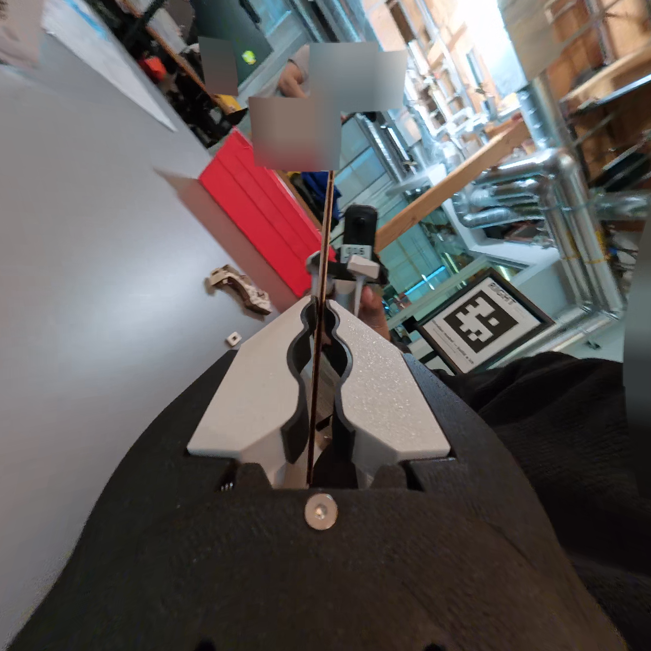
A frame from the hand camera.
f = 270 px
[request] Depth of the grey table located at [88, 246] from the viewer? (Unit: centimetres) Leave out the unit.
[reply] 17.5
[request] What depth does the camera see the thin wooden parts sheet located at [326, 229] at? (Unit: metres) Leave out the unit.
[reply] 0.138
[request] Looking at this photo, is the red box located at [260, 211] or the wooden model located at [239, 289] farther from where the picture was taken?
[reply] red box
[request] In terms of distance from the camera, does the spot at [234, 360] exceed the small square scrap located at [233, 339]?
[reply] No
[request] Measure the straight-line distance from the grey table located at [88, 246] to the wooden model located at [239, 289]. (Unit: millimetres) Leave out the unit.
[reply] 151
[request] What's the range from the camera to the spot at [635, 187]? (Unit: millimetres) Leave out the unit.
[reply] 2467
